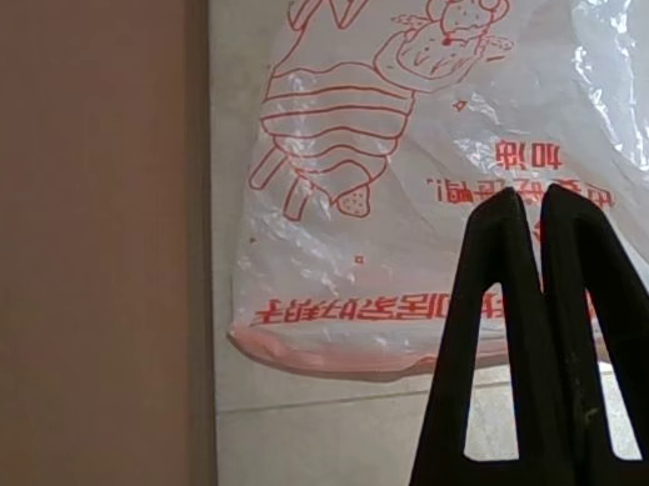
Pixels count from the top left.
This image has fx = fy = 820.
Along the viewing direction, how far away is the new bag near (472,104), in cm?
60.5
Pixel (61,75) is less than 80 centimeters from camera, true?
yes
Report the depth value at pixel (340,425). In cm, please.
70.4
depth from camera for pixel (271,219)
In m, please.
0.723
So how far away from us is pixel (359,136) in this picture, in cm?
65.9
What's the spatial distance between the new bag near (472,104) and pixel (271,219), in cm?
21.1
